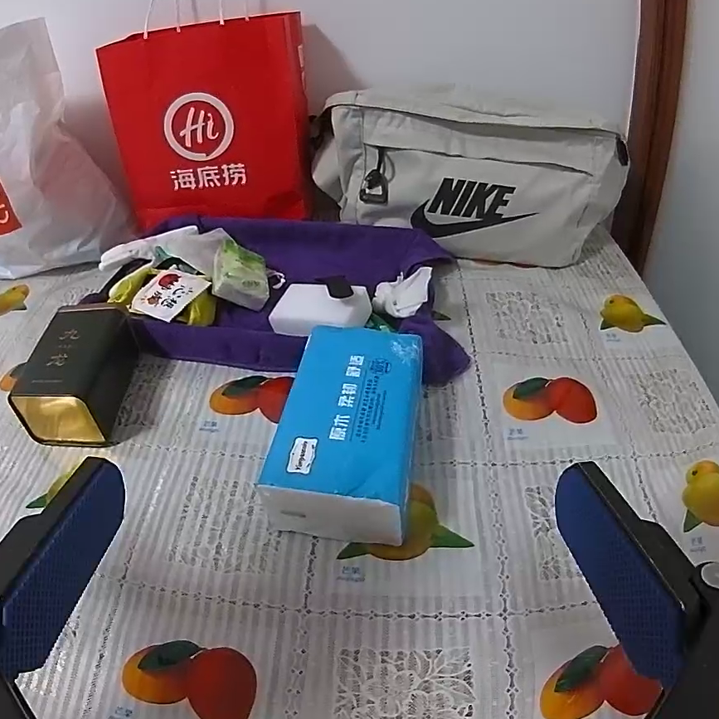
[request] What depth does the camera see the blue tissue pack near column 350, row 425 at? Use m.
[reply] 0.323 metres
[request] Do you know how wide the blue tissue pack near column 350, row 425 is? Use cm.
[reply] 9.0 centimetres
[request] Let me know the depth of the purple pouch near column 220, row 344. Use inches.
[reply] 17.6 inches
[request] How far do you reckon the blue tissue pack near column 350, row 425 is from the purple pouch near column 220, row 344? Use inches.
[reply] 6.9 inches
